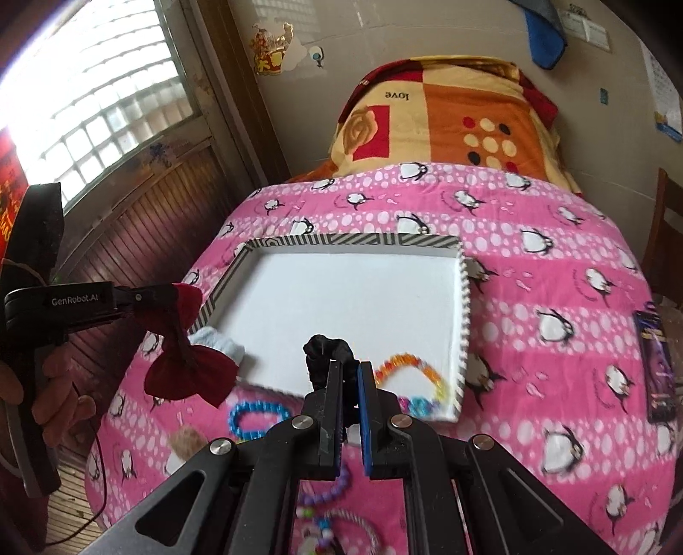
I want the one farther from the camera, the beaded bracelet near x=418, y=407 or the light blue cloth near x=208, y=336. the light blue cloth
